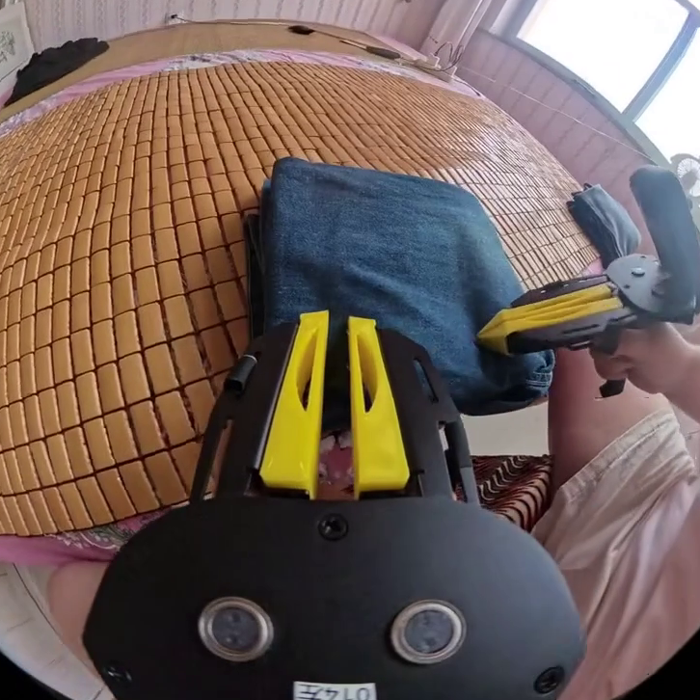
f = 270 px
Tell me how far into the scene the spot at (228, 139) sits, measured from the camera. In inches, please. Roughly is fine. About 13 in from the camera.
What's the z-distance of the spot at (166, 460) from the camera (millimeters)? Approximately 182 mm.
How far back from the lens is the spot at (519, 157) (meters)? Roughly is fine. The depth is 0.63 m.
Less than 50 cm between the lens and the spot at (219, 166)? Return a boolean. True
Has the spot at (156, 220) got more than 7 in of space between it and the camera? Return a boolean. True
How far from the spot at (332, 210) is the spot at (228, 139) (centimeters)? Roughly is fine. Around 28 cm, point to point.
